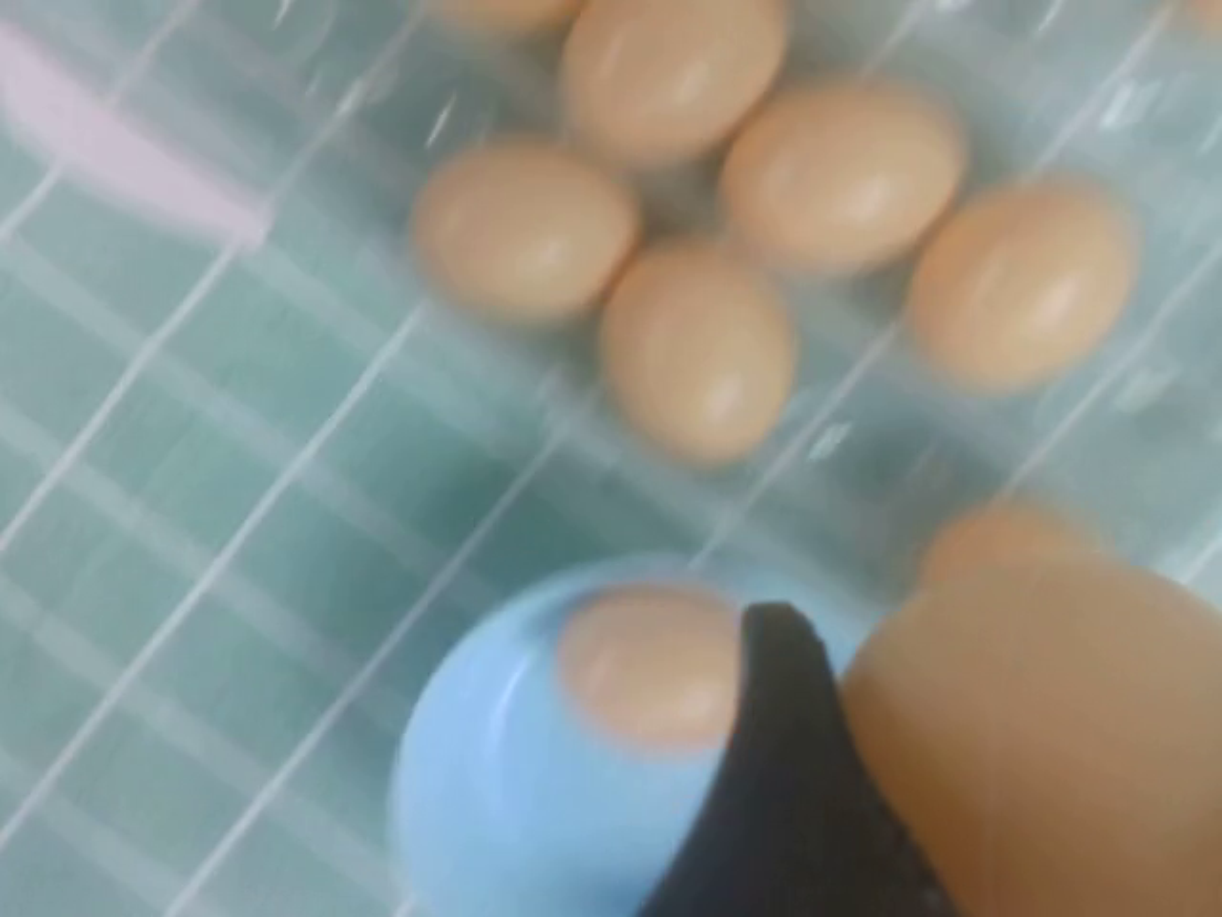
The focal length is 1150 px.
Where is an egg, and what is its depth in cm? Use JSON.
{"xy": [837, 176], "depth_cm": 24.8}
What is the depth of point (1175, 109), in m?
0.284
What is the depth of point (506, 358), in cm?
29.8
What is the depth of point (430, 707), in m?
0.263
